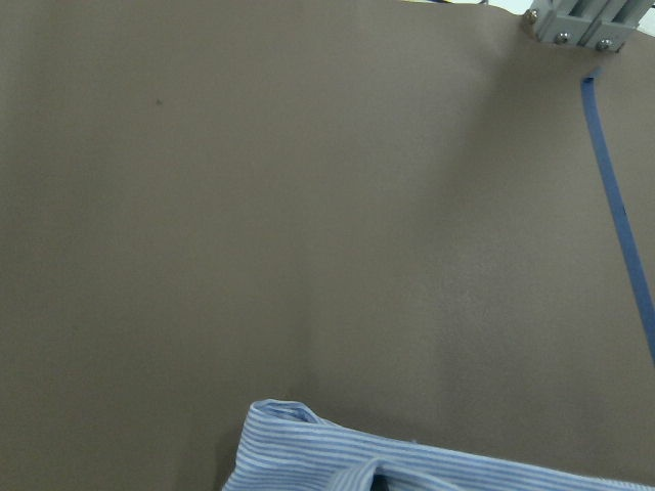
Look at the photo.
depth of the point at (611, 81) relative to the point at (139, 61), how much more approximately 4.9 centimeters
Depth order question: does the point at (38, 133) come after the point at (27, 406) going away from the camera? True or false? true
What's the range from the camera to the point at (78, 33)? approximately 29.1 centimeters
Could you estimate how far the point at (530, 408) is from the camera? approximately 22.9 centimeters
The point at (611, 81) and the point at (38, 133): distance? approximately 37.2 centimeters
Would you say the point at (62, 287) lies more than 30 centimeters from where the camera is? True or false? false
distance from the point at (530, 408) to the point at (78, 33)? approximately 33.3 centimeters
